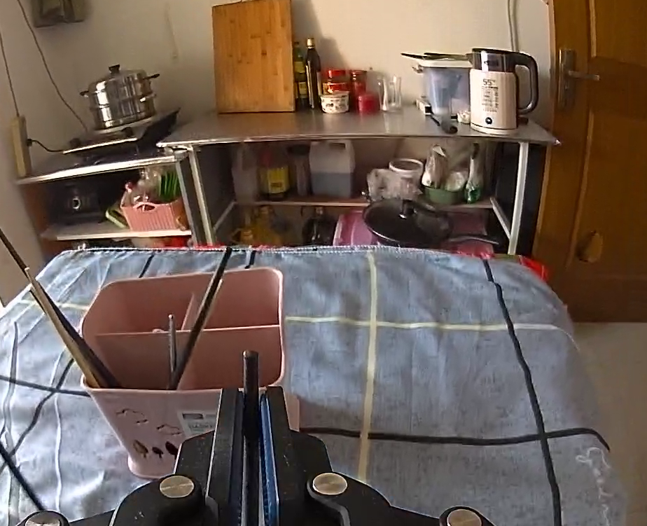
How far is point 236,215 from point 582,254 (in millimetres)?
1331

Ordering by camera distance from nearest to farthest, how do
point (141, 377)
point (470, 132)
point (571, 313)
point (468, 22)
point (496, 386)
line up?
point (141, 377)
point (496, 386)
point (470, 132)
point (468, 22)
point (571, 313)

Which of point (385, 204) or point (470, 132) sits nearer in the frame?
point (470, 132)

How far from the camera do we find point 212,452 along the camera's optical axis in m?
0.088

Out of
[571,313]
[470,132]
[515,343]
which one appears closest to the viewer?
[515,343]

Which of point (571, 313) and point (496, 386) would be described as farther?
point (571, 313)

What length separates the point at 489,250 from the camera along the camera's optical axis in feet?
4.391

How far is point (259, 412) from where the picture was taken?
0.107m

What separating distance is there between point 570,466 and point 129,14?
1912 millimetres

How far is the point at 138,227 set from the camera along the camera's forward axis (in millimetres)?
1390

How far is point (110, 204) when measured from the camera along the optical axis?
1464 mm

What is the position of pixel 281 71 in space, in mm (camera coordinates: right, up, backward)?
(-131, 694, -1453)

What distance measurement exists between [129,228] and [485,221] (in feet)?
4.214

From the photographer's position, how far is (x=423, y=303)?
0.503m

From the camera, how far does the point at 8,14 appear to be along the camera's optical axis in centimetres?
110.7

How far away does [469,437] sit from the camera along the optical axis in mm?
336

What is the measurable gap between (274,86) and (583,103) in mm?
1072

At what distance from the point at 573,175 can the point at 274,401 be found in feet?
4.752

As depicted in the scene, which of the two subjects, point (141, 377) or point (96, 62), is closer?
point (141, 377)

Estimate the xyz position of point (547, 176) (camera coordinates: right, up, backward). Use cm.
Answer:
(73.8, 28.4, -125.3)

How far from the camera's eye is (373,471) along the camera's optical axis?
31.2 cm

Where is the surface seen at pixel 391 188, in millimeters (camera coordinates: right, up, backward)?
(248, 269, -1532)

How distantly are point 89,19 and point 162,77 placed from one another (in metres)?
0.447
